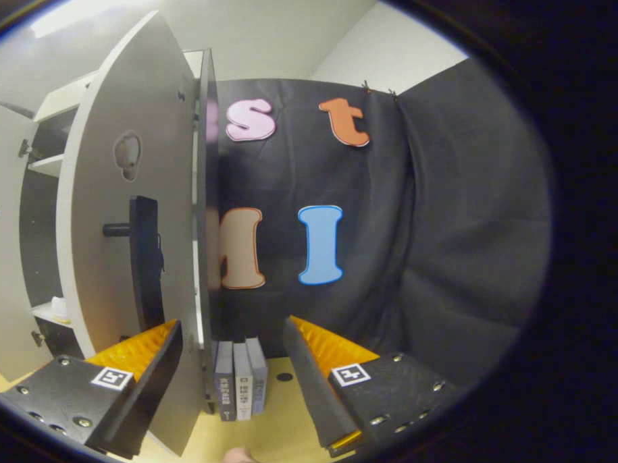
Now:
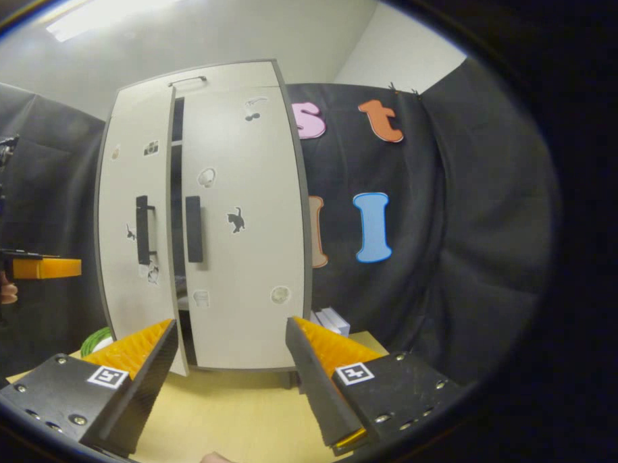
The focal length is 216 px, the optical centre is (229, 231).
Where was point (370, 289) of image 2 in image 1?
[314, 313]
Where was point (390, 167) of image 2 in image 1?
[349, 175]
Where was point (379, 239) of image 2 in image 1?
[328, 258]
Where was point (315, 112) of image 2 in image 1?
[266, 110]
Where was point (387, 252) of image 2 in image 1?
[336, 274]
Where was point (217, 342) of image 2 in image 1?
hidden
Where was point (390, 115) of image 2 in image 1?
[356, 115]
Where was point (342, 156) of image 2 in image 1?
[290, 162]
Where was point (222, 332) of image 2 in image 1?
hidden
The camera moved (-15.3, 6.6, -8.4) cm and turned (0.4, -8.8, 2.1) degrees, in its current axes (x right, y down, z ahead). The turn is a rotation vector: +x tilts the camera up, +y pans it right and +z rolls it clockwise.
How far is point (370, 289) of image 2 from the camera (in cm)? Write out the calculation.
In image 1: (314, 313)
Lens distortion: too large to triangulate
Depth ≈ 75.2 cm
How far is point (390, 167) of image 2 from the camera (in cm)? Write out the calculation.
In image 1: (349, 175)
Lens distortion: too large to triangulate
Depth ≈ 69.8 cm
